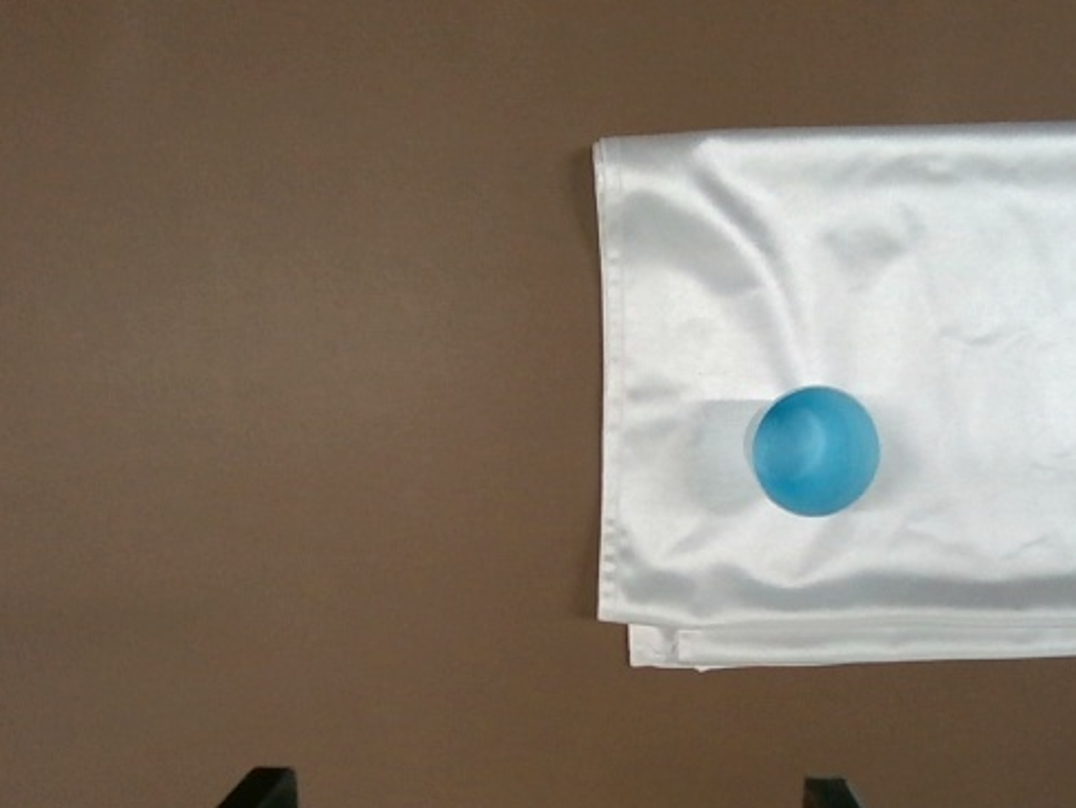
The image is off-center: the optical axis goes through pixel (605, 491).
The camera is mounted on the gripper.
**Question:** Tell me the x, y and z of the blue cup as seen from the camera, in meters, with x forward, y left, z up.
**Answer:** [0.486, -0.117, 0.027]

